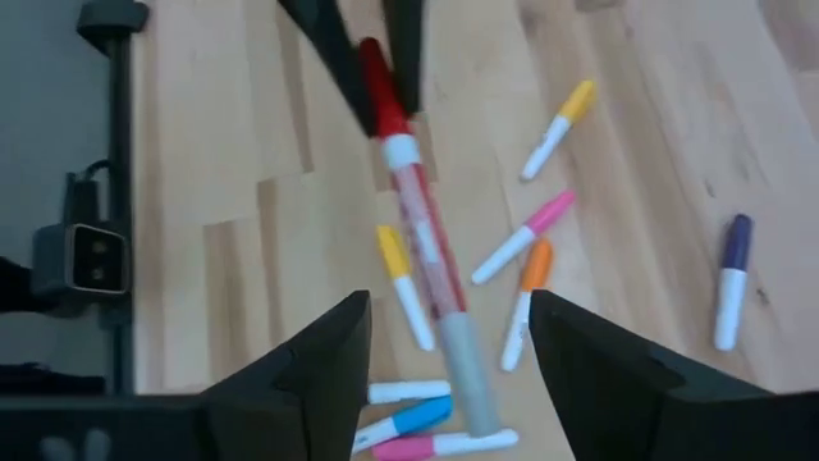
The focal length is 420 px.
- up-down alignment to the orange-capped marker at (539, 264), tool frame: Down 5.9 cm
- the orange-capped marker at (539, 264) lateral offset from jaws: Right 7.4 cm
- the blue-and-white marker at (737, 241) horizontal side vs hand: Right
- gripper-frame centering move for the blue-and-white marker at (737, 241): Right 20.1 cm, then down 4.3 cm
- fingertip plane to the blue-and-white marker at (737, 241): 15.2 cm
